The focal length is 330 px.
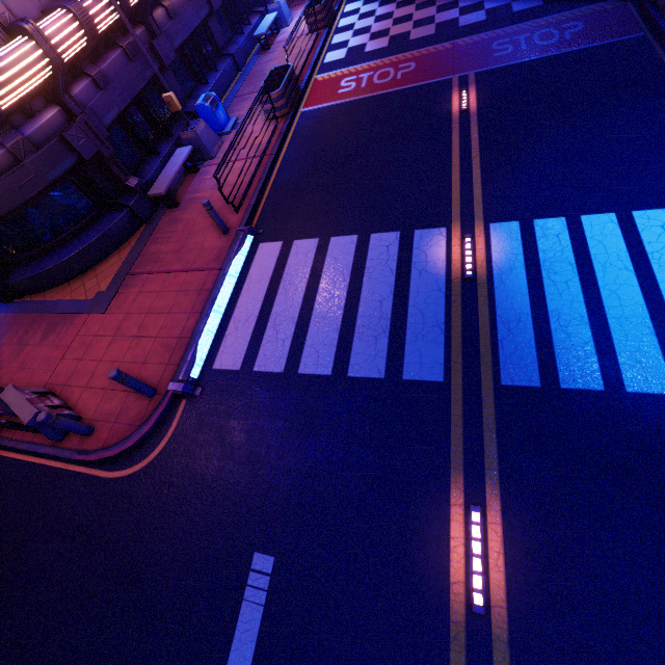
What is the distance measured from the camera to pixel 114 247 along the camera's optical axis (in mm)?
10648

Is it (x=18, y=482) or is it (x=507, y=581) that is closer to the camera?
(x=507, y=581)

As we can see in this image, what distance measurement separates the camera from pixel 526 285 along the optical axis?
6.30 meters

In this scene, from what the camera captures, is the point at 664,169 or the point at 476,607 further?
the point at 664,169

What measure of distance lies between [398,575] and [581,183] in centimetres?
835

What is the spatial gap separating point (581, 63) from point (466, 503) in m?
12.1

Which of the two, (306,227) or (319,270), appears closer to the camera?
(319,270)

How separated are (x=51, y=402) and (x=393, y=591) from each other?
25.8 ft

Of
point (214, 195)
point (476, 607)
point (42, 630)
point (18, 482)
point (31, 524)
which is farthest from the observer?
point (214, 195)

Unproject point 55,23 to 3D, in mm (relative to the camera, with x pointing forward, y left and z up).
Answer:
(7879, 6562, 7325)

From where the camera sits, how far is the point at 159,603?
5227 mm

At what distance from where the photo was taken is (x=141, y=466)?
21.6 feet

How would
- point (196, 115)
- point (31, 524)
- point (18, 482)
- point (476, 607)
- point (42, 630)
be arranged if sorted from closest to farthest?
1. point (476, 607)
2. point (42, 630)
3. point (31, 524)
4. point (18, 482)
5. point (196, 115)

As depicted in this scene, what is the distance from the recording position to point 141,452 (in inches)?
266

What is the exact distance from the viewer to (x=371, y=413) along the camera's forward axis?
5.86 meters

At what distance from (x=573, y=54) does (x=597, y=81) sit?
174cm

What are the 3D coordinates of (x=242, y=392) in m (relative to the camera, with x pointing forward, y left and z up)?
(6.82, 1.84, -1.23)

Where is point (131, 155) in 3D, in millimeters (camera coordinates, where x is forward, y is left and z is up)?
(11492, 6949, 6123)

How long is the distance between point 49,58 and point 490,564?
13.2 meters

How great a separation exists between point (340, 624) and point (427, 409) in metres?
3.24

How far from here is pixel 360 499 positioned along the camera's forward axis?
520cm

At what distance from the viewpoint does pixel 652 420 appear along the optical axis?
469 centimetres

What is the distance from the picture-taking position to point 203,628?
16.1 feet
